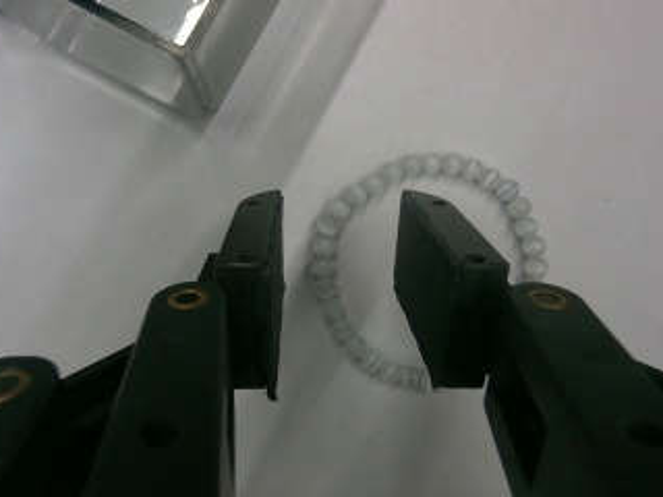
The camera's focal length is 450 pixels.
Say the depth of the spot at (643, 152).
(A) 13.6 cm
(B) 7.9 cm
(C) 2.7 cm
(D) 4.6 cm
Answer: A
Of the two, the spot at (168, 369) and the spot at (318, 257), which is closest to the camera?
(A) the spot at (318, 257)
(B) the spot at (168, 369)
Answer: B
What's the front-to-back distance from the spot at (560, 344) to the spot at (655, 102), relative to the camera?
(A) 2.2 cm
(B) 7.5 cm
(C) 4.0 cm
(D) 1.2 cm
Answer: B
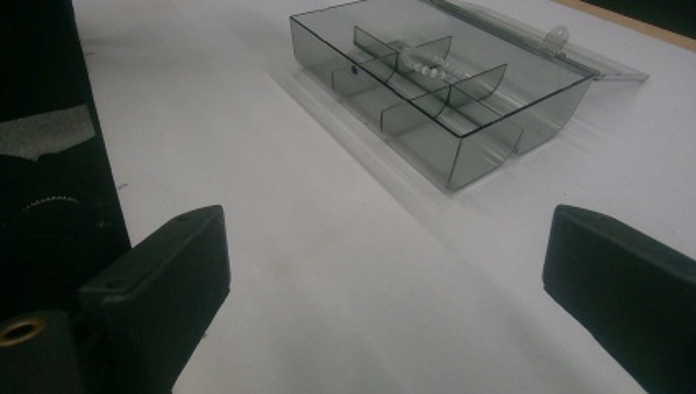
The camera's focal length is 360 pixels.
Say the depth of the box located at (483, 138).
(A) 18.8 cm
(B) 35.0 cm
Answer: A
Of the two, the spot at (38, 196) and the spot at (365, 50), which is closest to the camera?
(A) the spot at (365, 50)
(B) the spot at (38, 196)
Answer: B
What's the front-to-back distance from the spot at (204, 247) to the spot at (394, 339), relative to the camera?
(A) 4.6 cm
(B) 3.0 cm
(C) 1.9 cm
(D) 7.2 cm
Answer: D
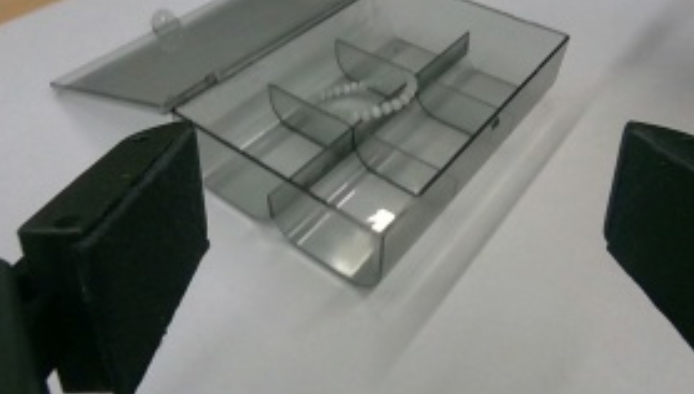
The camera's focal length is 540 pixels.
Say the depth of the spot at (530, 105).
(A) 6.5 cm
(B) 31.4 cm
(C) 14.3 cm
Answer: B
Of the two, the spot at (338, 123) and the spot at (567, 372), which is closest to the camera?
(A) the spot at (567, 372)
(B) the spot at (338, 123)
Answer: A
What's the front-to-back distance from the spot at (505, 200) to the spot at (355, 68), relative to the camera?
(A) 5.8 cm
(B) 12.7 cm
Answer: A
